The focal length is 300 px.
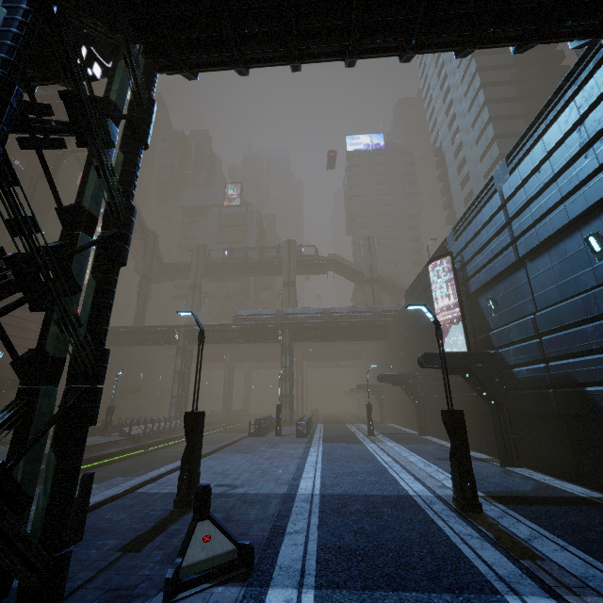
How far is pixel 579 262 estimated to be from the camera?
32.4 feet

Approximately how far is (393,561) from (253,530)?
3.08 meters

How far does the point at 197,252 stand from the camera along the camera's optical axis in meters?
54.4

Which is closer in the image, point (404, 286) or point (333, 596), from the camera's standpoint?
point (333, 596)

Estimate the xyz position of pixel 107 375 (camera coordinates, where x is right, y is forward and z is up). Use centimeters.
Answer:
(-2802, 4362, -1070)

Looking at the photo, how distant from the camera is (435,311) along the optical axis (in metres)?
21.9

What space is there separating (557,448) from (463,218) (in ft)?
41.7

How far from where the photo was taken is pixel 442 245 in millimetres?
21344

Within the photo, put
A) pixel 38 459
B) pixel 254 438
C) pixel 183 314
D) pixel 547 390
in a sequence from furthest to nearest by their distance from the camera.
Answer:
pixel 254 438, pixel 547 390, pixel 183 314, pixel 38 459

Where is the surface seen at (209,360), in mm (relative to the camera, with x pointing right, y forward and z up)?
(-17719, 58156, -11359)

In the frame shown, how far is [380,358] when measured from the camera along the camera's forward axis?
43.9m

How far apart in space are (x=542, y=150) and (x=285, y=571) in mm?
14890

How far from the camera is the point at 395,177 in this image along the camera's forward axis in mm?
74062

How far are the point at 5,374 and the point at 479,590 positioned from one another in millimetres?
40204

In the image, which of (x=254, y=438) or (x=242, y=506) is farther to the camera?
(x=254, y=438)

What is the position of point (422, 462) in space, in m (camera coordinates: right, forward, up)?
(5.69, 14.18, -7.56)

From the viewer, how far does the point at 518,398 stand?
42.2 ft

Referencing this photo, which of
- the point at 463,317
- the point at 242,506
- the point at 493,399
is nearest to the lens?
the point at 242,506

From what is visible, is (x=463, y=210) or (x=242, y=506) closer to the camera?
(x=242, y=506)

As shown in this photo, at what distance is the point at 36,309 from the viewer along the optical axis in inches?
170

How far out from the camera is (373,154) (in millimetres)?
76750

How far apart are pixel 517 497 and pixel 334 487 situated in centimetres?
546

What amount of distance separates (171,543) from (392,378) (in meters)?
22.2
